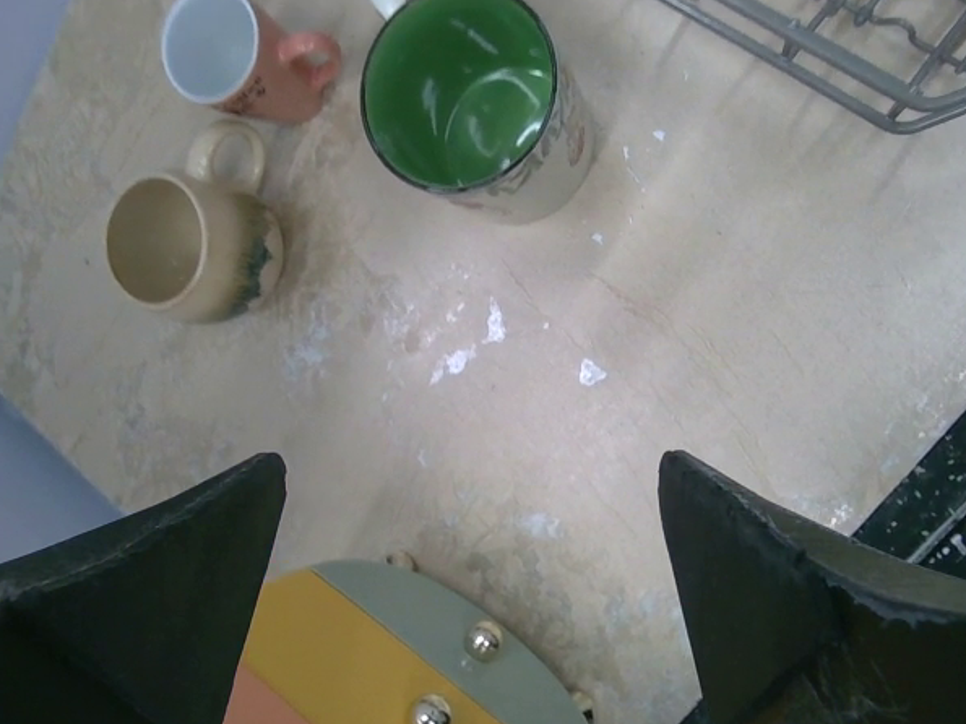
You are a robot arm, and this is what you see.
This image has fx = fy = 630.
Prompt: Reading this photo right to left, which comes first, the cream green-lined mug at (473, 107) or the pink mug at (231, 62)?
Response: The cream green-lined mug.

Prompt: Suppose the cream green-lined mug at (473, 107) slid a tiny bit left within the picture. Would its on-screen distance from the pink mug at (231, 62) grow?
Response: No.

